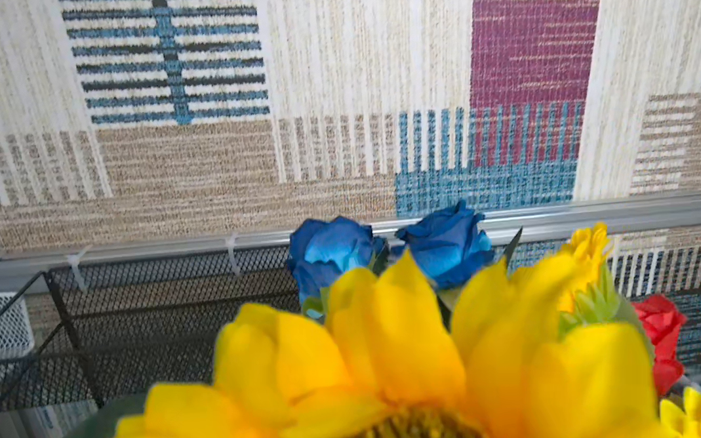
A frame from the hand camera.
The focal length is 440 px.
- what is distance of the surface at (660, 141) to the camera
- around 46.5 centimetres
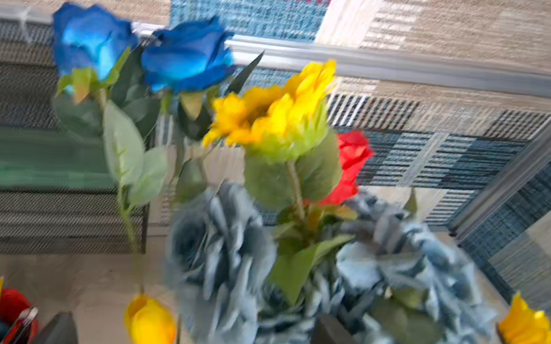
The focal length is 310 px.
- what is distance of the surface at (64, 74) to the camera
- around 18.6 centimetres
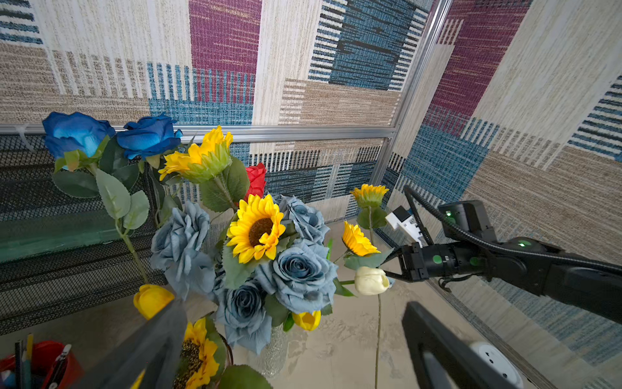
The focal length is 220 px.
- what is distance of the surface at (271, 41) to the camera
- around 47.4 centimetres
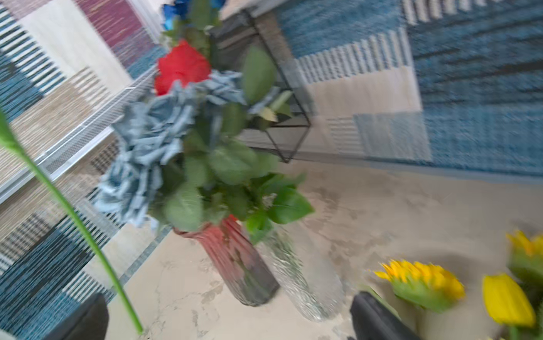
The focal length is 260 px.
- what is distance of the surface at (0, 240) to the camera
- around 56.4 centimetres
